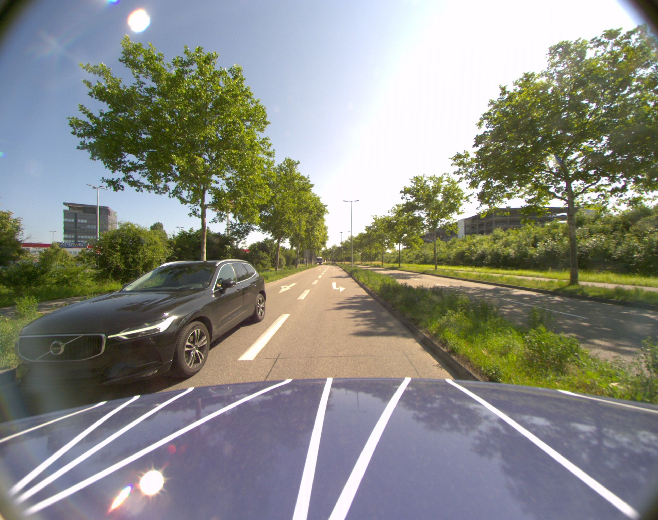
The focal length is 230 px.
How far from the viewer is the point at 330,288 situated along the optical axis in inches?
560

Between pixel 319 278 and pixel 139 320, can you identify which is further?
pixel 319 278

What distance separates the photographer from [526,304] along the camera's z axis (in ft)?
29.5

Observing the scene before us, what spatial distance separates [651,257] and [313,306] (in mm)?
24749

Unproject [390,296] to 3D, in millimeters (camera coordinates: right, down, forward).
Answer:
(2108, 1166, 8056)

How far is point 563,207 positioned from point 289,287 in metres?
16.0

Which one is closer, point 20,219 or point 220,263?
point 20,219

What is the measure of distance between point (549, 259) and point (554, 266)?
0.82 metres

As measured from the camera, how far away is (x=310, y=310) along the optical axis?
25.9 ft

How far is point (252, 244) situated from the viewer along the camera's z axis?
158ft

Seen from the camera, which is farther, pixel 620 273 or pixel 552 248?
pixel 552 248

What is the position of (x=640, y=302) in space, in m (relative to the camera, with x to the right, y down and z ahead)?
(10.38, 1.35, 7.74)

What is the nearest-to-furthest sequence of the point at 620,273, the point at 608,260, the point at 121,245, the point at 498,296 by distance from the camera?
1. the point at 498,296
2. the point at 121,245
3. the point at 620,273
4. the point at 608,260

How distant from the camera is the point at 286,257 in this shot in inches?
2535

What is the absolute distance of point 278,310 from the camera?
810 cm

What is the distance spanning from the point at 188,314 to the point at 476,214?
58.9 ft

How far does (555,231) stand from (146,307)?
40.8 meters

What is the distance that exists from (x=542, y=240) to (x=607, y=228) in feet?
21.6

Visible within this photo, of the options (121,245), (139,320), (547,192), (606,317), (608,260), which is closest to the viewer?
(139,320)

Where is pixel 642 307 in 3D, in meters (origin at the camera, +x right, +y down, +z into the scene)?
(9.89, 1.43, 7.32)

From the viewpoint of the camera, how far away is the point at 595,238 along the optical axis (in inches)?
784

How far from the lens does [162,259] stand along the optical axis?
52.1ft

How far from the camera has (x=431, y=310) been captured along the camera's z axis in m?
6.06
